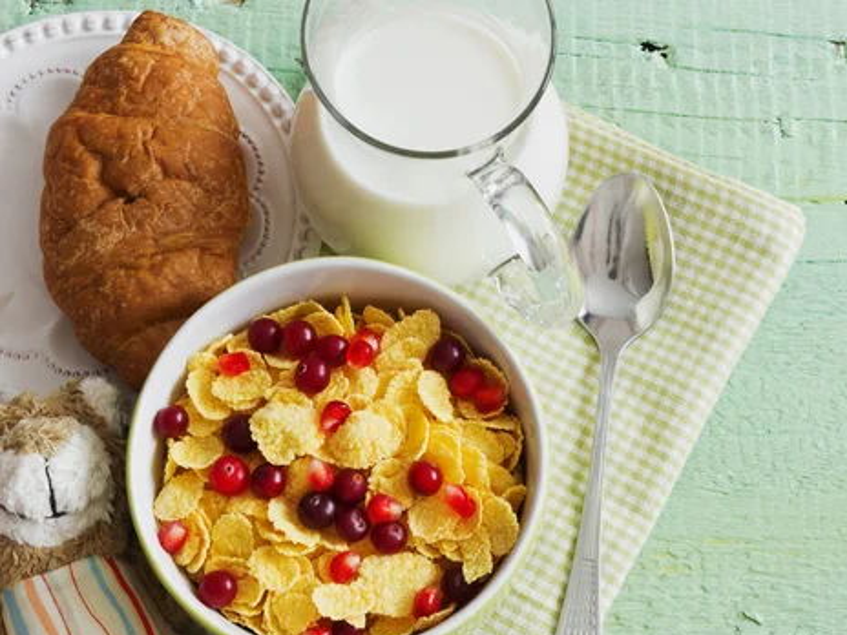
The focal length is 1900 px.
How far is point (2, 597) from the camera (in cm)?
62.4
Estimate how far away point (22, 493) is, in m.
0.606
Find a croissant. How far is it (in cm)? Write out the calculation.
Position in the image: (141, 196)
Edges: (123, 378), (167, 17)
Size in pixels = √((167 − 123)² + (378 − 17)²) = 364 px
Real size ≈ 12.6 cm
Distance = focal length × real size / size in pixels = 1900 × 12.6 / 364 = 65.8 cm
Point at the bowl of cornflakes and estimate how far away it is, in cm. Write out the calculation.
Position in the image: (336, 466)
Edges: (143, 393), (530, 542)
Size in pixels = √((530 − 143)² + (542 − 393)²) = 415 px
Real size ≈ 13.8 cm
Distance = focal length × real size / size in pixels = 1900 × 13.8 / 415 = 63.2 cm
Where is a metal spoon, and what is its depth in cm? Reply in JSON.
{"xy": [614, 325], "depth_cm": 70.2}
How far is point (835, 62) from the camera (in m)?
0.759
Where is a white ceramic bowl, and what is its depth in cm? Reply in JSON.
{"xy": [325, 291], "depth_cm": 65.4}
